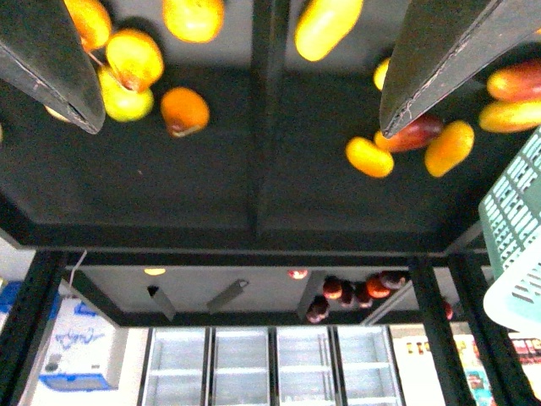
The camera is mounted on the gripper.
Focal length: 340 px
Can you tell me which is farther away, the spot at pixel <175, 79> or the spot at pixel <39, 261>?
spot at pixel <39, 261>

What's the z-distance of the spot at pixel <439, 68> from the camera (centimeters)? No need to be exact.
7

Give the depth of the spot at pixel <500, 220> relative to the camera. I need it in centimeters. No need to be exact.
41

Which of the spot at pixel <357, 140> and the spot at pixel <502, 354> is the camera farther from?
spot at pixel <502, 354>

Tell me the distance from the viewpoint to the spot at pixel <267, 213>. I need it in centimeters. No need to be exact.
90

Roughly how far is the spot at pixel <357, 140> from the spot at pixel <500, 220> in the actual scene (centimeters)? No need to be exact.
30

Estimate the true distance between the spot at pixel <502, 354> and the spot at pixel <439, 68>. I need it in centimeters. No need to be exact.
100

